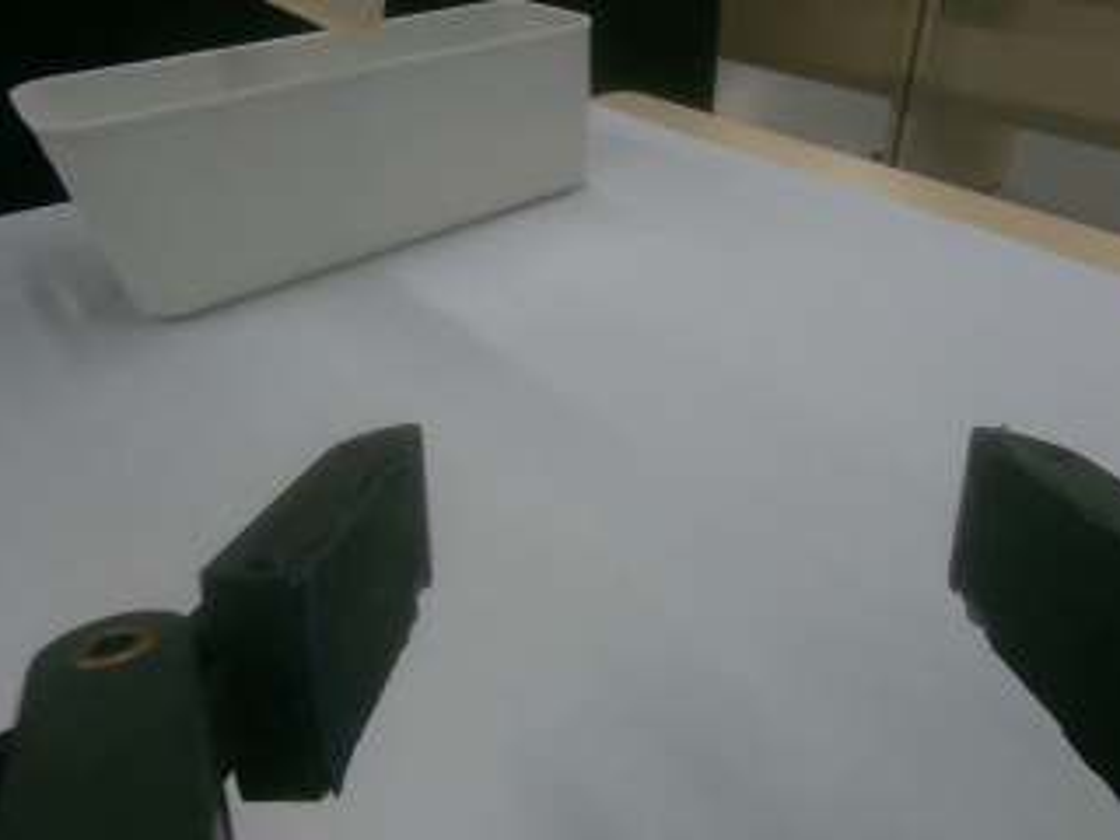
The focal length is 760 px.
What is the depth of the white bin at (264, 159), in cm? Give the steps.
Physical span ≈ 25.5 cm
Edges: (76, 202), (586, 115)
Span in pixels = √((586 - 76)² + (202 - 115)²) = 517 px
Distance = focal length · physical span / span in pixels = 760 · 25.5 / 517 = 37.5 cm
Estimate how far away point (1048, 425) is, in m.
0.277
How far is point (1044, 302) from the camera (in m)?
0.345
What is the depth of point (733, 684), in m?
0.201
